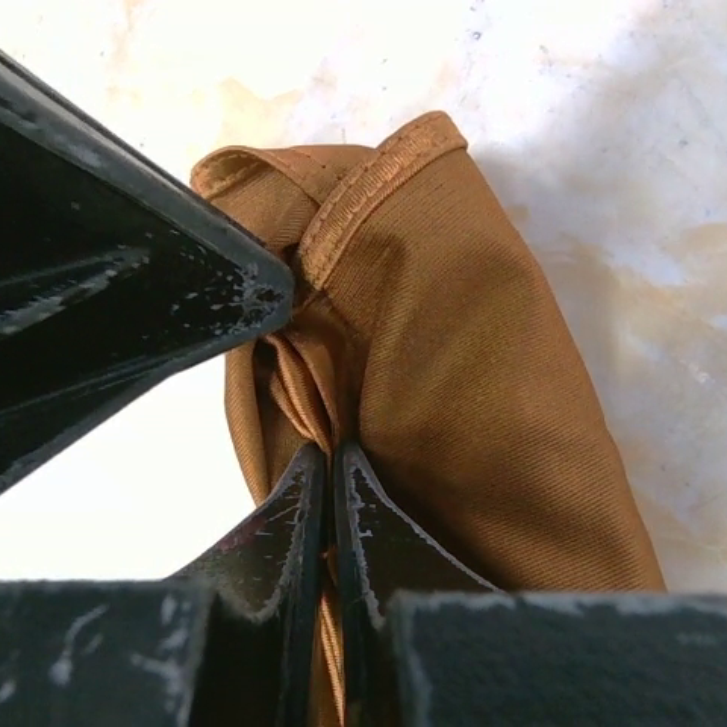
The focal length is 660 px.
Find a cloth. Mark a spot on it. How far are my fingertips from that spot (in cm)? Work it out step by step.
Where the fingertips would meet: at (332, 458), depth ≈ 14.9 cm
Cloth: at (423, 362), depth ≈ 12.4 cm
Ahead = object depth − fingertip depth = 12.4 − 14.9 = -2.5 cm
Right of the fingertips ≈ 1.8 cm
Down from the fingertips ≈ -2.1 cm
Total distance = √(ahead² + right² + down²) = √((-2.5)² + 1.8² + (-2.1)²) = 3.7 cm
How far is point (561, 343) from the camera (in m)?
0.118
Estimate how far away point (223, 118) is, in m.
0.185
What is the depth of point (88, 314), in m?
0.094
